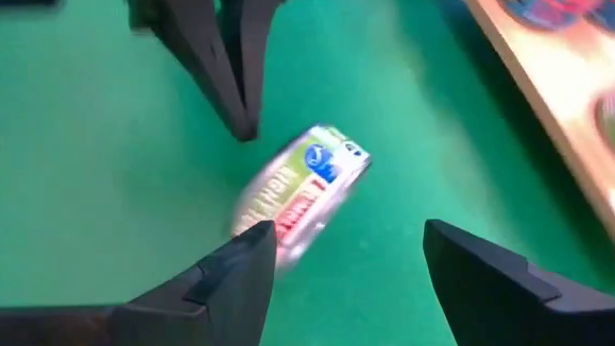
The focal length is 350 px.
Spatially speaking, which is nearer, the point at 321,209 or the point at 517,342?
the point at 517,342

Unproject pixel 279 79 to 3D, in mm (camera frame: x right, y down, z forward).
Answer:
(-21, -72, 266)

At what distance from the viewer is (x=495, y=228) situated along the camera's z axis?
0.822 feet

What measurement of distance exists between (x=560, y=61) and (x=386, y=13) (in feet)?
0.502

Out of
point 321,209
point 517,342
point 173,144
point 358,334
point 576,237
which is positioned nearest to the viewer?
point 517,342

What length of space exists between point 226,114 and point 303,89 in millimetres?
111

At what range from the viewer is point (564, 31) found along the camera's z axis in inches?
11.30

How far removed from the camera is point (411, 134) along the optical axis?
0.269 m

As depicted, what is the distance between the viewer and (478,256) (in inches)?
2.99

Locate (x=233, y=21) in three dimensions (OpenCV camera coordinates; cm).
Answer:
(-3.4, -7.0, 16.0)

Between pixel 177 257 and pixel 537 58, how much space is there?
0.995 feet

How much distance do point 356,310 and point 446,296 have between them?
0.130 m

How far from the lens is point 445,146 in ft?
0.889

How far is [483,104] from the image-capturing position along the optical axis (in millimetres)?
297

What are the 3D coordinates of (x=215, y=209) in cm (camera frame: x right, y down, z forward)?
(-5.7, 2.3, 21.7)

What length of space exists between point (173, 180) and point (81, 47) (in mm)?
121

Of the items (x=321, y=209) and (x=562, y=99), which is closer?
(x=321, y=209)

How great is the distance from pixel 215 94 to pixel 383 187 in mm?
137

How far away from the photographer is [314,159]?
0.149 meters

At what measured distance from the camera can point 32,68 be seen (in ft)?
0.758

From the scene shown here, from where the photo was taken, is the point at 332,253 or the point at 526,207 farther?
the point at 526,207

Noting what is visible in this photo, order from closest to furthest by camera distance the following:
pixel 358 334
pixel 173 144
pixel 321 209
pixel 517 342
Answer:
pixel 517 342, pixel 321 209, pixel 358 334, pixel 173 144

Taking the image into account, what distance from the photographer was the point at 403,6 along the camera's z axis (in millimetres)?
327
